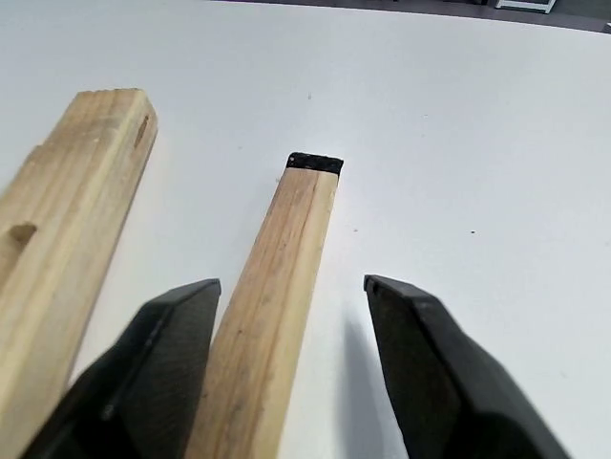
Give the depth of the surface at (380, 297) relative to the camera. 8.8 cm or so.
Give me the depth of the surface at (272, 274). Maybe 10.1 cm.
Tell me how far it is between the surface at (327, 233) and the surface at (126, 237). Just about 9.2 cm.
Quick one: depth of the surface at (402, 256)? Its depth is about 12.4 cm.
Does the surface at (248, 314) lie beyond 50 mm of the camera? yep
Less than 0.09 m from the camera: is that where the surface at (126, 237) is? nope
